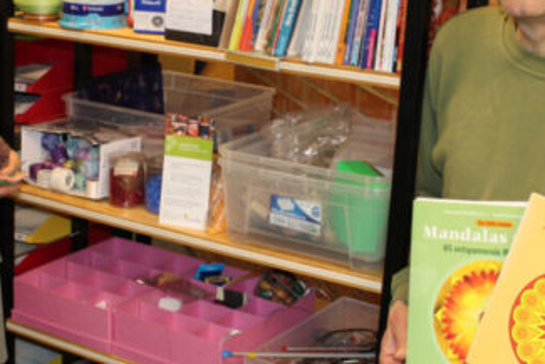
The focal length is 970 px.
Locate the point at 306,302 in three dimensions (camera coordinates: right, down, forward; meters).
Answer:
(0.08, 0.30, 2.49)

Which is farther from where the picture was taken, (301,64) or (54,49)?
(54,49)

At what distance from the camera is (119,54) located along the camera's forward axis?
281 cm

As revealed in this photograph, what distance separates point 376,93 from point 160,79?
59 cm

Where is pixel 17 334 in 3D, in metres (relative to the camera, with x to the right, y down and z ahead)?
(-0.68, 0.41, 2.59)

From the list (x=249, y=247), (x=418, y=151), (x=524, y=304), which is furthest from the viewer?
(x=249, y=247)

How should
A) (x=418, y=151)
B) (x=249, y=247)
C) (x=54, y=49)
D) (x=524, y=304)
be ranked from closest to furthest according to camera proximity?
(x=524, y=304), (x=418, y=151), (x=249, y=247), (x=54, y=49)

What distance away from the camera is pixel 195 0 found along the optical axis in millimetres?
2083

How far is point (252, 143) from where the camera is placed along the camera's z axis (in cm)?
221

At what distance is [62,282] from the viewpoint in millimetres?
2614

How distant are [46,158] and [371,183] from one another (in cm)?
90

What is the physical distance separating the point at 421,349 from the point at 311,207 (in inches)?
23.8

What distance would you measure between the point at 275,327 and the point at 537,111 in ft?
3.71

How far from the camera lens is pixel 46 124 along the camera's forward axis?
8.05 feet

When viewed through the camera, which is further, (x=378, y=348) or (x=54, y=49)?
(x=54, y=49)

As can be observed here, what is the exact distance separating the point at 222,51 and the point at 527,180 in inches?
33.5

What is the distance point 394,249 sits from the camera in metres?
1.92

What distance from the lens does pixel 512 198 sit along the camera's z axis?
1.43 m

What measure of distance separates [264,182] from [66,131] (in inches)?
23.2

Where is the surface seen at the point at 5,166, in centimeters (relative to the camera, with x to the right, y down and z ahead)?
(-53, -3, 192)

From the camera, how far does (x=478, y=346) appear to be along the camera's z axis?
1.43 metres

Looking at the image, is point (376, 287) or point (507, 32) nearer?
point (507, 32)

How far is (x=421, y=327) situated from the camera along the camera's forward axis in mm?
1503
